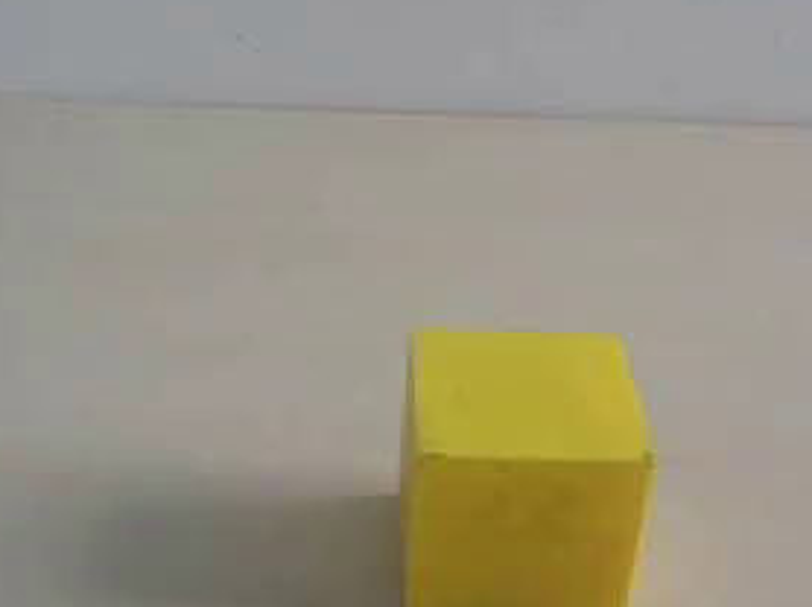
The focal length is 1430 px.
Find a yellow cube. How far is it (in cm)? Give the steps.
Position in the image: (521, 480)
Edges: (401, 481), (652, 486)
Apparent span = √((652 − 401)² + (486 − 481)²) = 251 px
Real span ≈ 6.4 cm
Distance from the camera = focal length × real span ÷ apparent span = 1430 × 6.4 ÷ 251 = 36.5 cm
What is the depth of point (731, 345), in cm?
51.4
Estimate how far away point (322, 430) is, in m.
0.46
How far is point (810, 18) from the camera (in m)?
0.70
